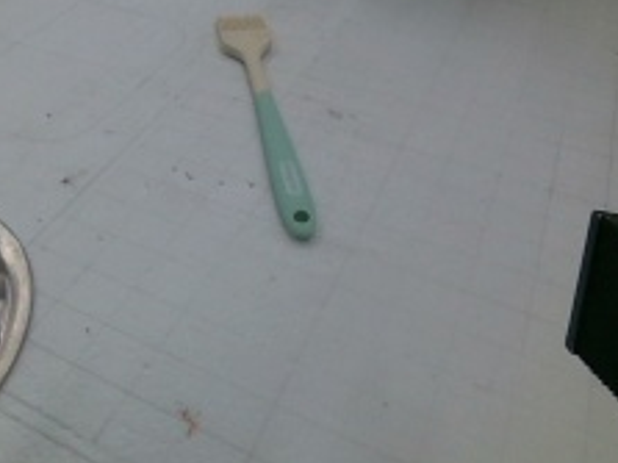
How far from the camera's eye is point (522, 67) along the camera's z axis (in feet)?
1.240

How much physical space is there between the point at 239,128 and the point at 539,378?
7.08 inches

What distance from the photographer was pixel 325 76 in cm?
35.7

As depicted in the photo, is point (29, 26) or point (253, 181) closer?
point (253, 181)

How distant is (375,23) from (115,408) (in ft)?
1.008

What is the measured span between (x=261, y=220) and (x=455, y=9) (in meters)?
0.250

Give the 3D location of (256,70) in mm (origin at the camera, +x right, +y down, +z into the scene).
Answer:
(-31, -93, 344)

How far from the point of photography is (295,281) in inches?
9.75

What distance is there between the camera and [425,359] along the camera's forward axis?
0.229 m

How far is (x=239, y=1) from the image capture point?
0.417 m

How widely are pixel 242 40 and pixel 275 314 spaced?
20.2cm

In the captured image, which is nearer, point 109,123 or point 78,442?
point 78,442

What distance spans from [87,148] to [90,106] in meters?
0.037

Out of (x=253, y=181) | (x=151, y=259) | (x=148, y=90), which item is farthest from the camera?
(x=148, y=90)

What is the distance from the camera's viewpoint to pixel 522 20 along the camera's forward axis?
16.66 inches

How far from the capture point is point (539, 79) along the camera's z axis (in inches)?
14.60

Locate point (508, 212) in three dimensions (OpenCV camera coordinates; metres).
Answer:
(0.089, -0.009, 0.287)

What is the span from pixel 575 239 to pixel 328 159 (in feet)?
0.374

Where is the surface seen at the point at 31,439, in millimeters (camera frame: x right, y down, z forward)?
(-91, 69, 190)

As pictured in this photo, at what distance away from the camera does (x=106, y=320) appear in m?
0.225

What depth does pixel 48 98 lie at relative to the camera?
0.320 metres

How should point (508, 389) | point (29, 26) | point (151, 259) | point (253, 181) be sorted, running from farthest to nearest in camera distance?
point (29, 26)
point (253, 181)
point (151, 259)
point (508, 389)

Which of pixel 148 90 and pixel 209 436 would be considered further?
pixel 148 90
